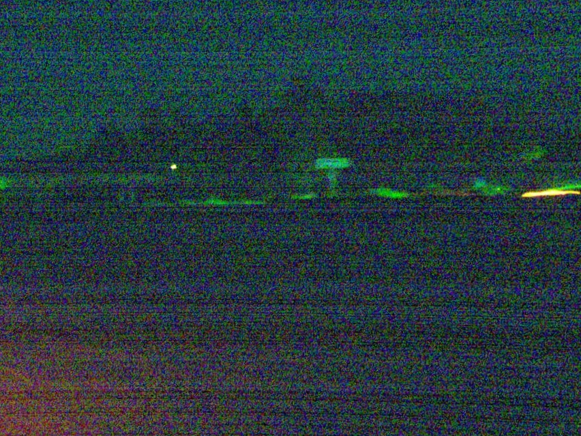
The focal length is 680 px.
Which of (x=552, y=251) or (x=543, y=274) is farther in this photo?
(x=552, y=251)

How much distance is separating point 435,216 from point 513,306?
1074 inches

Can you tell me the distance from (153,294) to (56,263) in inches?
282

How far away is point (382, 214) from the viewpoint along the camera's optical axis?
132 ft

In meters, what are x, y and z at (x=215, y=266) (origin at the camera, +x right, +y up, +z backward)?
(-1.67, -1.05, -15.05)

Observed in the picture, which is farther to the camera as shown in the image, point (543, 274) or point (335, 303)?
point (543, 274)

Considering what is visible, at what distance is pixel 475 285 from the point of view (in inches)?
437

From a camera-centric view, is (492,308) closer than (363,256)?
Yes

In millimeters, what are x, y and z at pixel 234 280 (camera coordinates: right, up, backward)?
(-1050, -1112, -12630)

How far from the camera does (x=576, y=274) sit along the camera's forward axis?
1313 centimetres

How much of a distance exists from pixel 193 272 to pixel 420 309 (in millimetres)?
6095

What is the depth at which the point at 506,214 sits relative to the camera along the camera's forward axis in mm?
32412

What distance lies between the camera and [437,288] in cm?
1090

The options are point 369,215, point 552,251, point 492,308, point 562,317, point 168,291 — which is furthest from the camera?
point 369,215

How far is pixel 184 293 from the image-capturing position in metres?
10.7

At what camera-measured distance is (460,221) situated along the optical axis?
32.5 metres

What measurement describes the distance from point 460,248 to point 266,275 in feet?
25.0

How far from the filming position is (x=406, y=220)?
35.5 metres

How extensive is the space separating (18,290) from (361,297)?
18.7 feet

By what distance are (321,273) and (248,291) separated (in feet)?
8.49

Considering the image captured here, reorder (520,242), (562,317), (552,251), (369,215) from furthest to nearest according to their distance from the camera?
(369,215) → (520,242) → (552,251) → (562,317)

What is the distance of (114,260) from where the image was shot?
17.4 m

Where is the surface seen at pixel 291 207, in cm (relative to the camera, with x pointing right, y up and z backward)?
(-4, 68, -4700)
